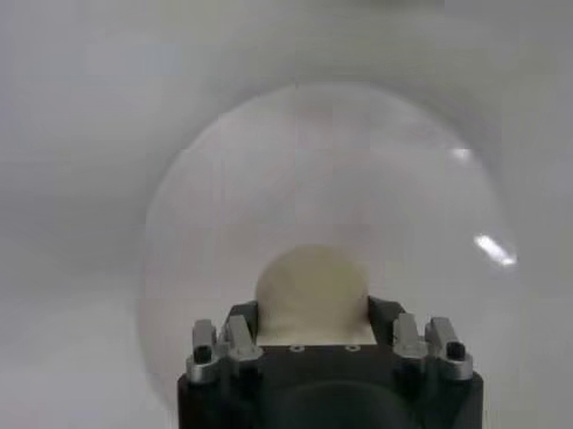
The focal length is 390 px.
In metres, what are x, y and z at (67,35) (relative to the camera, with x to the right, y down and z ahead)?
(-0.160, -0.131, 0.285)

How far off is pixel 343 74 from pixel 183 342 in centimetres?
25.0

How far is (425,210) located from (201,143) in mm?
193

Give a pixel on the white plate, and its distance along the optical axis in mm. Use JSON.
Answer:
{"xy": [482, 252], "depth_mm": 333}

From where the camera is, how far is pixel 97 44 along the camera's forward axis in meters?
0.289

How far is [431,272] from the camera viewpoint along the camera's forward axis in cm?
33.0

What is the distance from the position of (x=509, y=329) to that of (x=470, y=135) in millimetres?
183

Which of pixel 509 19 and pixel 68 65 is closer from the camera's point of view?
pixel 68 65

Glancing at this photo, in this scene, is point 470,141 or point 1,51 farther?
point 470,141

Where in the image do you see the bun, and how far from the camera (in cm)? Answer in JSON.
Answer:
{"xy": [311, 294], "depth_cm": 22.4}

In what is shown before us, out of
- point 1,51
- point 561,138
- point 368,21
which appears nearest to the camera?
point 1,51

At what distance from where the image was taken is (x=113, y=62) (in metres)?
0.291

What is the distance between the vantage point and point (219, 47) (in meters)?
0.306

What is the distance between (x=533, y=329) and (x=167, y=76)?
0.395 m

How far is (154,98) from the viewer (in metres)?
0.296

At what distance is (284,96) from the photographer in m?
0.288

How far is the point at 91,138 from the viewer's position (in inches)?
11.27

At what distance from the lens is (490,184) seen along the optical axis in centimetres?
32.3

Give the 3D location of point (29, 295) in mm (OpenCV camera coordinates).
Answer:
(-183, 58, 276)
